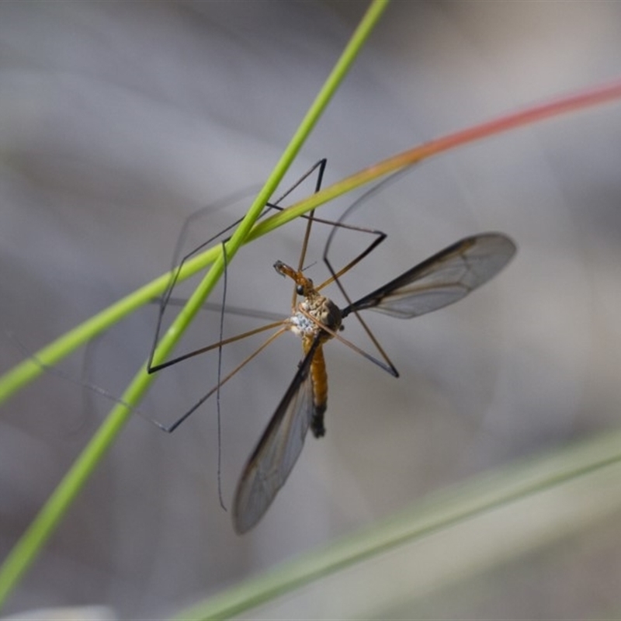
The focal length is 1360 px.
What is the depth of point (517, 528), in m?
0.14
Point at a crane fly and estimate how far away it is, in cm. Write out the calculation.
Position in the image: (324, 327)
Endpoints: (234, 495), (501, 234)
Size in pixels = √((501 - 234)² + (495 - 234)²) = 373 px
True size ≈ 3.0 cm
Distance = focal length × true size / size in pixels = 1360 × 3.0 / 373 = 10.9 cm
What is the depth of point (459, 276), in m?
0.11
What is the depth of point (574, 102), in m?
0.08
